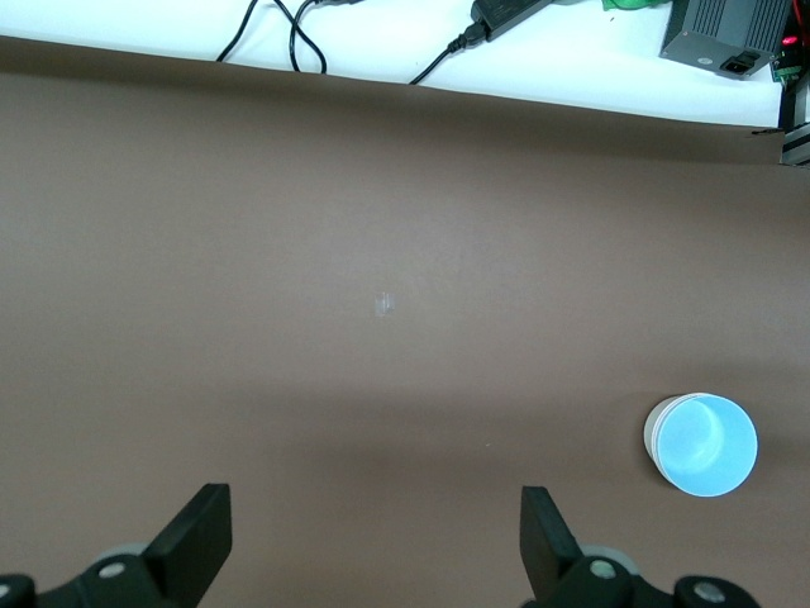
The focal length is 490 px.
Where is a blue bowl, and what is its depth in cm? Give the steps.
Position in the image: (705, 443)
Endpoints: (646, 445), (757, 445)
Apparent span = 757 - 646 = 111 px
Actual span ~ 12.9 cm
Distance from the camera = focal length * actual span / apparent span = 490 * 12.9 / 111 = 56.9 cm
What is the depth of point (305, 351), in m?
0.621
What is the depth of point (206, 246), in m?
0.622
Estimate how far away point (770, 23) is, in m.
0.596
